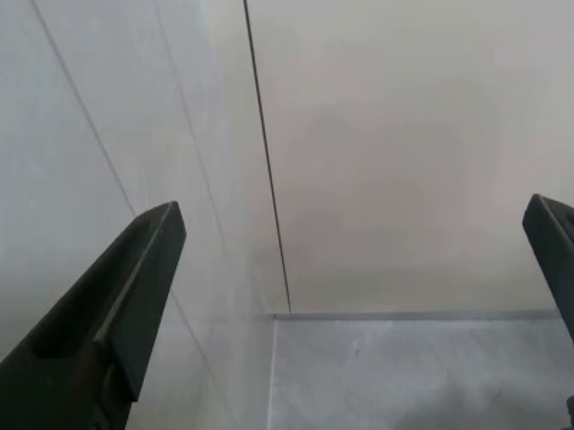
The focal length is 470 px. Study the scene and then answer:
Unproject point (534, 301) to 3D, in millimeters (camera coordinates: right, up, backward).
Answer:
(358, -124, -639)

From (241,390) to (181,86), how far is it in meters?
0.33

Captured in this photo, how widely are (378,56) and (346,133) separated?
0.08 meters

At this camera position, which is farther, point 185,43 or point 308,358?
point 308,358

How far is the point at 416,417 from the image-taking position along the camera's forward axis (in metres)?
0.64

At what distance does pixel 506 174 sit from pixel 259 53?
0.27 metres

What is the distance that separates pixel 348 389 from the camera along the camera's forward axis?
67.7 centimetres

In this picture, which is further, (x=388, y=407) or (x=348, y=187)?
(x=388, y=407)

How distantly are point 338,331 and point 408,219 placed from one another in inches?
12.06

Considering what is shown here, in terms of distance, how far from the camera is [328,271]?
58.6cm

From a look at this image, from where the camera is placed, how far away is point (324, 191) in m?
0.47

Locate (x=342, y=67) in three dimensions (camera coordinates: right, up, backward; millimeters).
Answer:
(44, 114, -363)

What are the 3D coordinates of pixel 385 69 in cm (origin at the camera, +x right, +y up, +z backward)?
(7.8, 11.4, -36.3)

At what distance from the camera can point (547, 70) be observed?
0.36 metres

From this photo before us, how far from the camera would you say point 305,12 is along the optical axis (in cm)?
33.0

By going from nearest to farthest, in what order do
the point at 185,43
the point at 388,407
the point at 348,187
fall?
the point at 185,43 < the point at 348,187 < the point at 388,407

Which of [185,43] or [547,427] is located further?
[547,427]

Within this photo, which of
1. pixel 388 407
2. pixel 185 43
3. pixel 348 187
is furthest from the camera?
pixel 388 407

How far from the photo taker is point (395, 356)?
704mm

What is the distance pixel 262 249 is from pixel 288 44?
0.26 metres

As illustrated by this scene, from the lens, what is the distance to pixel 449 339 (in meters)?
0.71

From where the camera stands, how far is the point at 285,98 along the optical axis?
0.39 meters

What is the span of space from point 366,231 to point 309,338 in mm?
288
